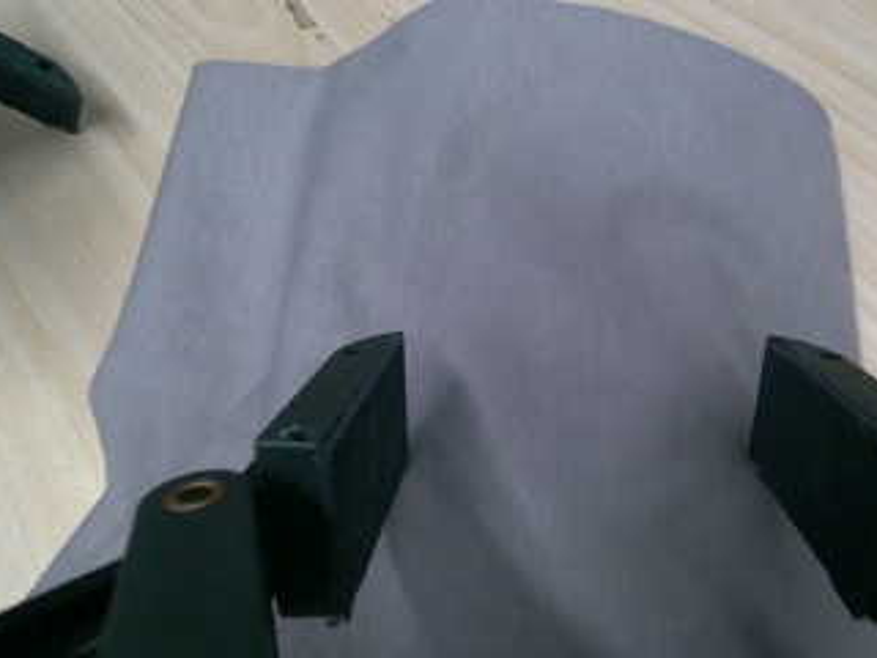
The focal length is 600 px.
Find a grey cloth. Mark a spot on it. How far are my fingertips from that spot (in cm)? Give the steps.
Where the fingertips would meet: pixel (569, 374), depth ≈ 11.2 cm
Grey cloth: pixel (533, 190), depth ≈ 13.7 cm
Ahead = object depth - fingertip depth = 13.7 - 11.2 = 2.5 cm
Right of the fingertips ≈ -0.6 cm
Down from the fingertips ≈ -4.0 cm
Distance = √(ahead² + right² + down²) = √(2.5² + (-0.6)² + (-4.0)²) = 4.8 cm
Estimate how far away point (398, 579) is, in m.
0.095
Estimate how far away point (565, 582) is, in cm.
9.2
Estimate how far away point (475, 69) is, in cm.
14.9
